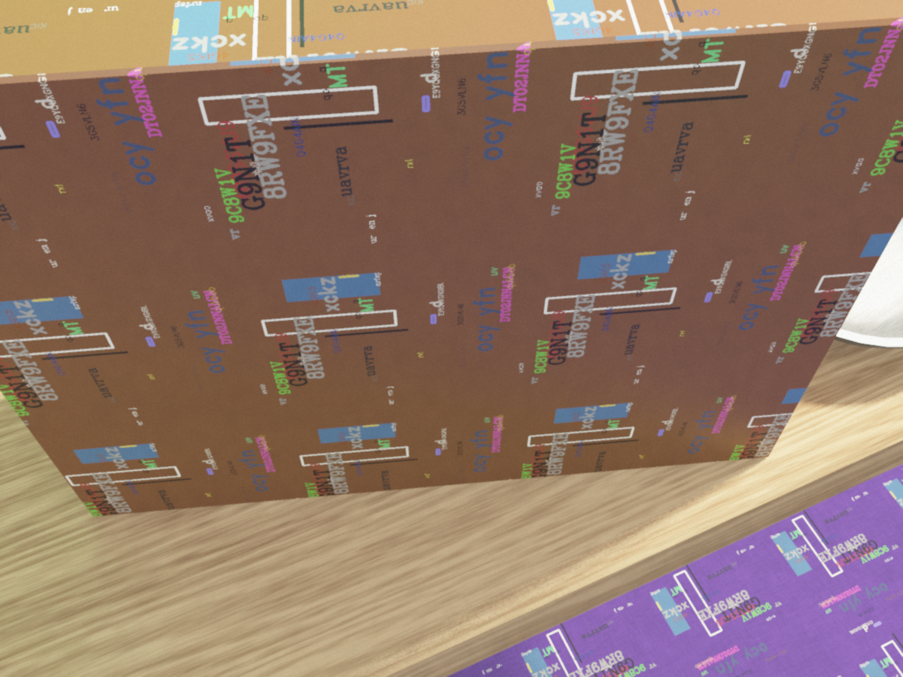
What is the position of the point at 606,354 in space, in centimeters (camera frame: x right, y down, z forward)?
(3.8, 0.4, 23.8)

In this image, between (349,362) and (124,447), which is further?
(124,447)

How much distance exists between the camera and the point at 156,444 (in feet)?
0.829

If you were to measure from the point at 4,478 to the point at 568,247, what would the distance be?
19.2 cm

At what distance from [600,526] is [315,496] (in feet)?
0.276

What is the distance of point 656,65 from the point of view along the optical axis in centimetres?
16.5

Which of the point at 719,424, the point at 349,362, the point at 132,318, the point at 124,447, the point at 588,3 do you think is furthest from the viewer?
the point at 719,424

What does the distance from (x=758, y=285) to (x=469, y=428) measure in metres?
0.085

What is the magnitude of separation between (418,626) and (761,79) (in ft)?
0.555

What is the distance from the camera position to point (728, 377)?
0.253 meters

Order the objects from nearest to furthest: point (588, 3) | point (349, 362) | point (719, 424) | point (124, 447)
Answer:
point (588, 3), point (349, 362), point (124, 447), point (719, 424)

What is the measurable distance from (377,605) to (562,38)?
0.169 metres

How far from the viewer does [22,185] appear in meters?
0.174

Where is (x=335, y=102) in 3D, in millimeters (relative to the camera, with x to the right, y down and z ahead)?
(-20, -40, 165)

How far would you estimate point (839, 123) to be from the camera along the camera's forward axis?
0.591ft

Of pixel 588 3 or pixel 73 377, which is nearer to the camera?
pixel 588 3

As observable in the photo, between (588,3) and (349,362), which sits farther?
(349,362)

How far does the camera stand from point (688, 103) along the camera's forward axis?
173 mm

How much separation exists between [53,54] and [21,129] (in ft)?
0.047

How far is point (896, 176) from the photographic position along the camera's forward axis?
0.636ft

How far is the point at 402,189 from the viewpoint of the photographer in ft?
0.603

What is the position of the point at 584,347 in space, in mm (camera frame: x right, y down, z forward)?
(32, 2, 234)

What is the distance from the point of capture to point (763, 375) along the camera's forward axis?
25.3 centimetres
